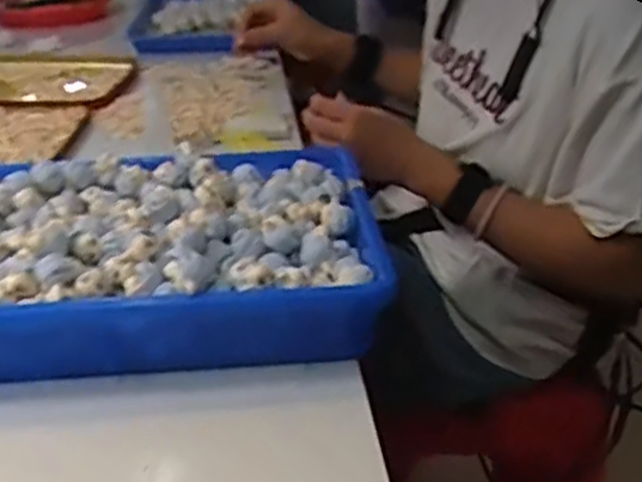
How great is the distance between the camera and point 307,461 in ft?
1.587

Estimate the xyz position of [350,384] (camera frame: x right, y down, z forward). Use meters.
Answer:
(0.019, 0.092, 0.520)

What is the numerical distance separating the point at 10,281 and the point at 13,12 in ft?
2.893

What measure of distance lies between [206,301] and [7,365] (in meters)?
0.136

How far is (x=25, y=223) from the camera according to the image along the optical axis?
625mm

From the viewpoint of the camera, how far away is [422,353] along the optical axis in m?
0.909

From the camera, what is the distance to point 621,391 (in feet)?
3.330

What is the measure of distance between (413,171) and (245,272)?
311 millimetres

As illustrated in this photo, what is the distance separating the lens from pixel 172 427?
50.9cm

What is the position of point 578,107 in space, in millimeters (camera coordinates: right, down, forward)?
(217, -113, 684)

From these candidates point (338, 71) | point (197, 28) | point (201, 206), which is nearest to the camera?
point (201, 206)

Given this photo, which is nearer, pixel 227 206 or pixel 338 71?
pixel 227 206

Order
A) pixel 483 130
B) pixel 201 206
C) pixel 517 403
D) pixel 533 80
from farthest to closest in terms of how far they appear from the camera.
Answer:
pixel 517 403
pixel 483 130
pixel 533 80
pixel 201 206

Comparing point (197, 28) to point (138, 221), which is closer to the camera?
point (138, 221)

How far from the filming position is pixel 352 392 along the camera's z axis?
0.515m

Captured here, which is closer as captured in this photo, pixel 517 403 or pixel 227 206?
pixel 227 206

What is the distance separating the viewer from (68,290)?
0.514m

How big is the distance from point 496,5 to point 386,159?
17.8 centimetres

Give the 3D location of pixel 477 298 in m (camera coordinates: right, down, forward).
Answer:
(0.166, 0.061, 0.859)

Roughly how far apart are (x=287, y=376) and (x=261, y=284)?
65 millimetres

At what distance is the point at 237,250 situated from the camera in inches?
22.11

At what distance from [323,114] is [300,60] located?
0.247 metres

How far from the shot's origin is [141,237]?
53.5 centimetres
